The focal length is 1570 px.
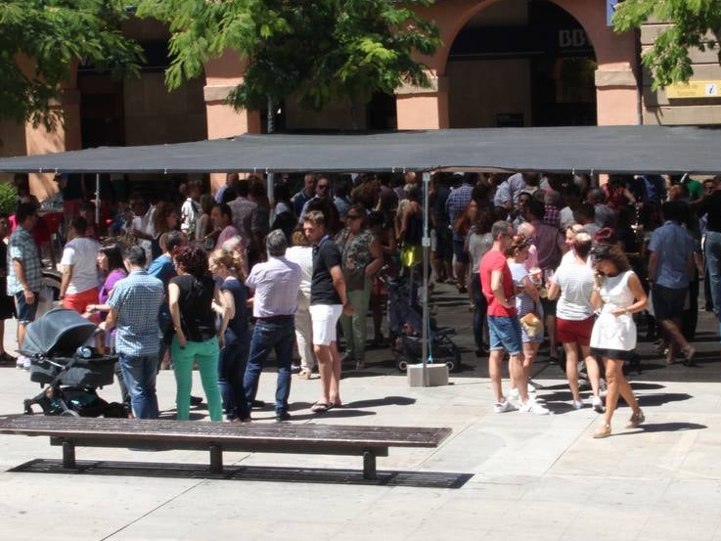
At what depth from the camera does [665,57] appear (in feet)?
72.5

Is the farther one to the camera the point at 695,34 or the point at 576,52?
the point at 576,52

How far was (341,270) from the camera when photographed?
14.1 metres

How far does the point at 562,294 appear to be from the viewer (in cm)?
1304

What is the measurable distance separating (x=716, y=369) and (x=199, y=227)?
7.54m

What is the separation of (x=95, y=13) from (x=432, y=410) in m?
15.0

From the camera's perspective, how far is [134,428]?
1115 cm

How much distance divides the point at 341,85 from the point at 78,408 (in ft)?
40.8

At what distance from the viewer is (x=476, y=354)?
53.2 feet

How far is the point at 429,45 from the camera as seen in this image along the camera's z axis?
2491 centimetres

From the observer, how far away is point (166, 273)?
13.5 meters

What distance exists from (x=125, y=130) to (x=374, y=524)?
2435 centimetres

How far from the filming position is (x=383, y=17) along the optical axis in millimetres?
24045

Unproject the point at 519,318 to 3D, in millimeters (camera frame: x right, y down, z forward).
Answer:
(1356, 408, 13346)

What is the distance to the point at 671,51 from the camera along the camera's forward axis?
21.9 m

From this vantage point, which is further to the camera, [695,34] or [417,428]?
[695,34]

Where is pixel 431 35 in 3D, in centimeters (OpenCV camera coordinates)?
(115, -379, 2534)

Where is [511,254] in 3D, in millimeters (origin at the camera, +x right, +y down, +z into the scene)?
(1285, -133, 13391)

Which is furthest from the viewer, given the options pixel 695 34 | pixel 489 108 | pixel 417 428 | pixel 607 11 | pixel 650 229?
pixel 489 108

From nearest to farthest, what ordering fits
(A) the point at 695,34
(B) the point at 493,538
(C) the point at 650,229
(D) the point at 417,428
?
(B) the point at 493,538, (D) the point at 417,428, (C) the point at 650,229, (A) the point at 695,34

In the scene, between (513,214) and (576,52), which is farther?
(576,52)

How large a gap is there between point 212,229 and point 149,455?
638cm

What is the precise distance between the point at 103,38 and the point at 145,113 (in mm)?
6018
